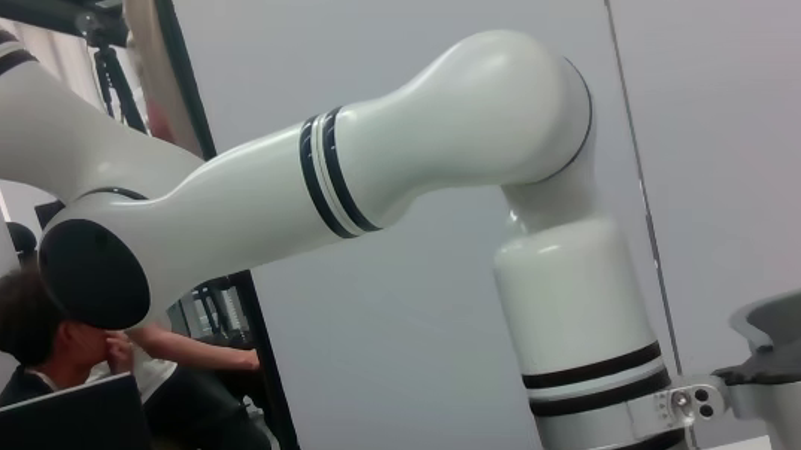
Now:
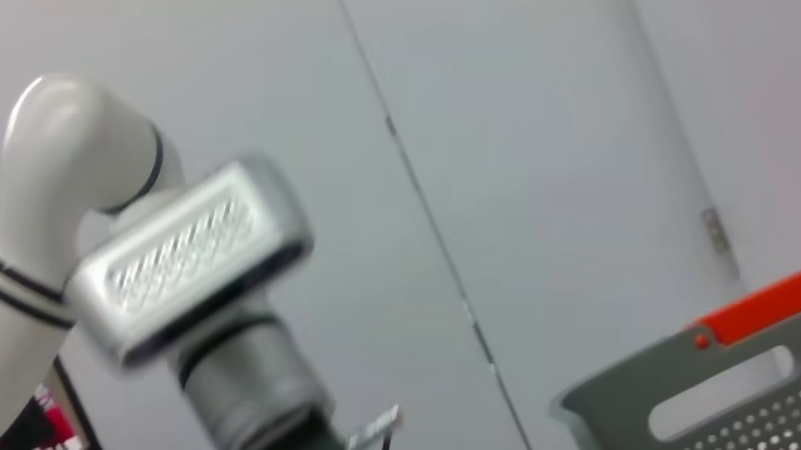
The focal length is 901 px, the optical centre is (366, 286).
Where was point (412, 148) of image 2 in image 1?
[619, 9]
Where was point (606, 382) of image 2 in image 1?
out of view
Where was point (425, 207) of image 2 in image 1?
[619, 78]
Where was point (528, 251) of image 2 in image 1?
[723, 143]
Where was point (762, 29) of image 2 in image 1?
out of view
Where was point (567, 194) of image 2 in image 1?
[783, 87]
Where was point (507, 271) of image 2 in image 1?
[695, 162]
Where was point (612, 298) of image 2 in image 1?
out of view
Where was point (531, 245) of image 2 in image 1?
[728, 137]
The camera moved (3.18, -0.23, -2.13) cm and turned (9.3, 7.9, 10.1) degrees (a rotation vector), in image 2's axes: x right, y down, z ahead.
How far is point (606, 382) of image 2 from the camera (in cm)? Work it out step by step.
Match in image 1: out of view, so can't triangulate
Depth by eye ≈ 58.9 cm
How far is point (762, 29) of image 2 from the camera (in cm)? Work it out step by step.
Match in image 1: out of view, so can't triangulate
Depth by eye ≈ 75.0 cm
